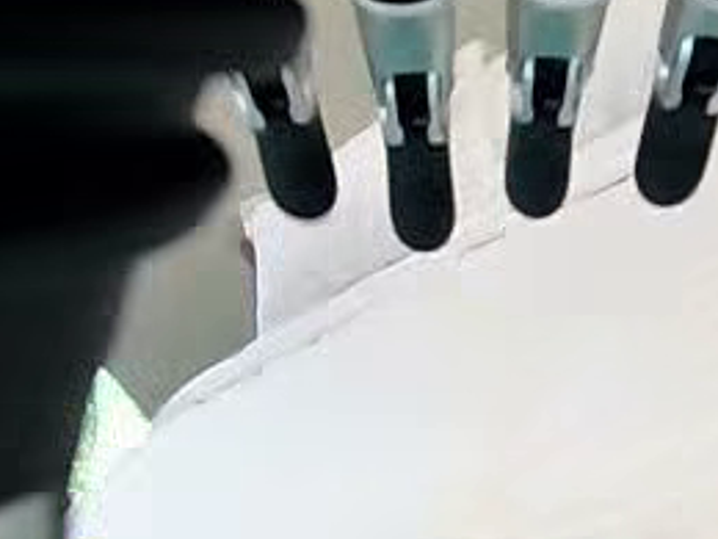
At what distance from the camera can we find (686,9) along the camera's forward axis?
0.12 meters

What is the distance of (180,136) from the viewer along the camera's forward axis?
6.0 cm

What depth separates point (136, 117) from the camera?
0.188ft

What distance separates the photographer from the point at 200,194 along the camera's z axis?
0.203 ft

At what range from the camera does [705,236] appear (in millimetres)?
585

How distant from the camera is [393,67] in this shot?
0.502 ft

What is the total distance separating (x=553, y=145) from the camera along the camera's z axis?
177mm

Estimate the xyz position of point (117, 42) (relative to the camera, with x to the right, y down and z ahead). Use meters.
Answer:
(-0.014, -0.013, 0.054)

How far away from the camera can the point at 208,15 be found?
2.24 inches

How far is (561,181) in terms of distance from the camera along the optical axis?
18.9 centimetres

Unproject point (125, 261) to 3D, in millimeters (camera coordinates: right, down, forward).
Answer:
(-15, 0, 61)

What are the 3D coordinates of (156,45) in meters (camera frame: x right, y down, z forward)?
(-0.012, -0.014, 0.056)
